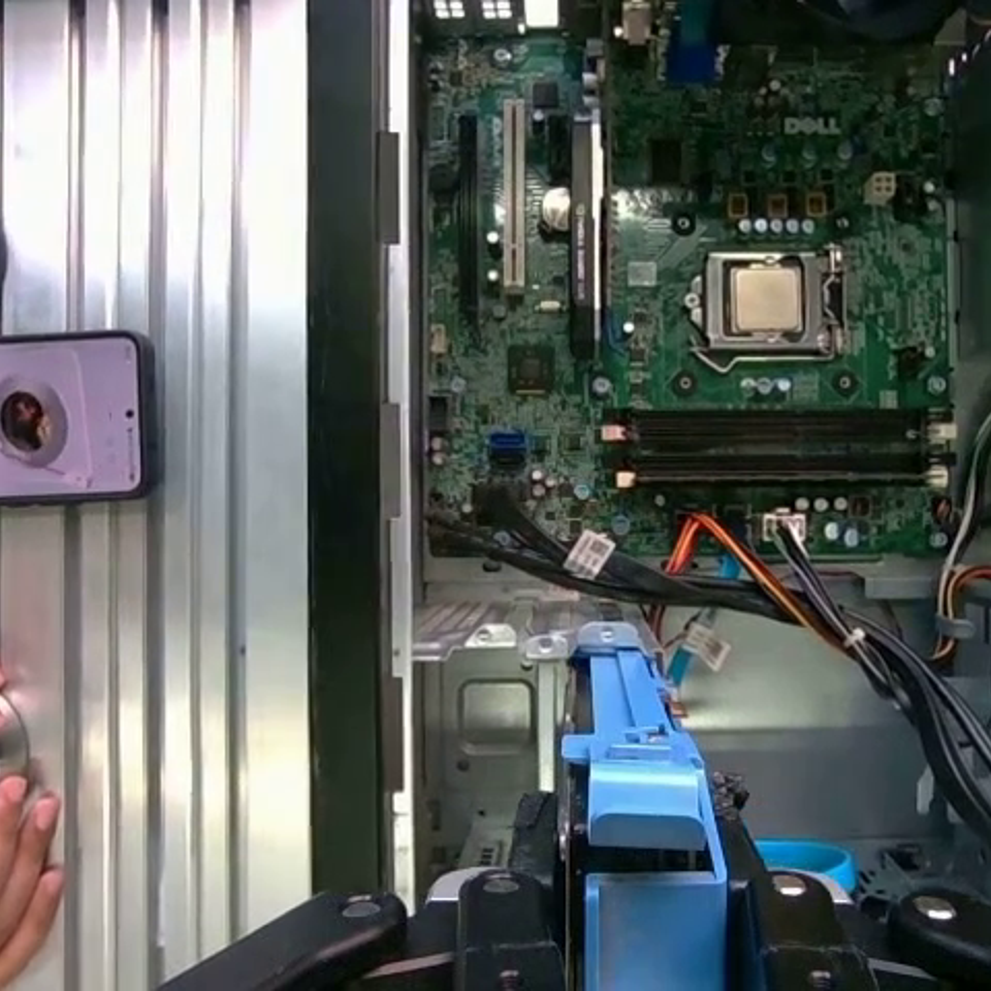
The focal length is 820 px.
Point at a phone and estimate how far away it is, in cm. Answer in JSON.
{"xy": [34, 422], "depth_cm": 38.0}
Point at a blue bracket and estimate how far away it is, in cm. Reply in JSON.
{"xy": [657, 923], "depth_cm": 11.8}
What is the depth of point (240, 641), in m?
0.392
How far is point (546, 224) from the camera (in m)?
0.374
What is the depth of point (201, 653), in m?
0.393
